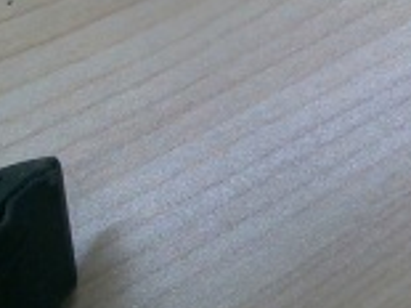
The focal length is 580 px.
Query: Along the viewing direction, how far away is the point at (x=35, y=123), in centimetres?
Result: 11.7 centimetres
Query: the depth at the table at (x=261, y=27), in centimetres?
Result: 12.0 centimetres
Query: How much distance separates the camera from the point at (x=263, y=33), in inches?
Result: 4.7 inches
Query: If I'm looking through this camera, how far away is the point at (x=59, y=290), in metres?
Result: 0.093 metres
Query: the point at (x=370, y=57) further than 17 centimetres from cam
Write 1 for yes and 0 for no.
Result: 0
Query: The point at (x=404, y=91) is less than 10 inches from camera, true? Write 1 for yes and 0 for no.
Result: 1
